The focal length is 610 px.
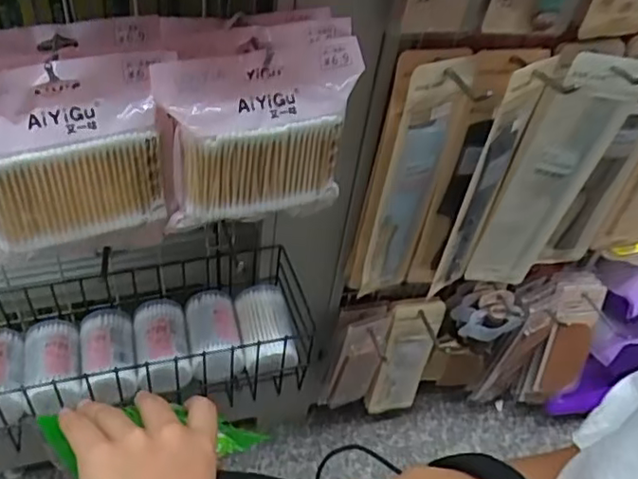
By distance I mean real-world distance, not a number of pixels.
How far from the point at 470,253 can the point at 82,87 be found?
0.476 meters

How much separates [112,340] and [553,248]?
0.505 meters

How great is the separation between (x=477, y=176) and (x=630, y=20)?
0.588ft

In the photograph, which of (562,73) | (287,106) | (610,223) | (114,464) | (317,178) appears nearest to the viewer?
(114,464)

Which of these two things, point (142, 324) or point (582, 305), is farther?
point (582, 305)

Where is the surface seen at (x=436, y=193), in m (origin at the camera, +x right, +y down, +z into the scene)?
(0.116, -0.046, 0.628)

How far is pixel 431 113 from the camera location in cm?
53.8

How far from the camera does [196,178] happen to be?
0.407 meters

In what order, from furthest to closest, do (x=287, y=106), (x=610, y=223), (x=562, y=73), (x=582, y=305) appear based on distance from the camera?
(x=582, y=305) > (x=610, y=223) > (x=562, y=73) > (x=287, y=106)

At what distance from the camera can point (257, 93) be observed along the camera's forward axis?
392mm

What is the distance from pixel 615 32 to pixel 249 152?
35.0 centimetres

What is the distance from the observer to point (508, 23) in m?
0.508

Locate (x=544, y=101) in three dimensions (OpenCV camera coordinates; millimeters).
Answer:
(197, -123, 557)

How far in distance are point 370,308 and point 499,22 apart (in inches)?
14.65

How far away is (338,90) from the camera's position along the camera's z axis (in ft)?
1.352

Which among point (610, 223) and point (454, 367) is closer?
point (610, 223)

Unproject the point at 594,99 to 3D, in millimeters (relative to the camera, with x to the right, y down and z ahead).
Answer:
(238, -123, 556)

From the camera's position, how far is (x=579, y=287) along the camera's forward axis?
0.831 m

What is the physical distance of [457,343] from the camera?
0.850 meters

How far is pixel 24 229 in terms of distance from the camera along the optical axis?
380 millimetres

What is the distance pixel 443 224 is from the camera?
66.5 centimetres

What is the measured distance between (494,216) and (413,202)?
0.104m

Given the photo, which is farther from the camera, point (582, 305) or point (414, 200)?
point (582, 305)
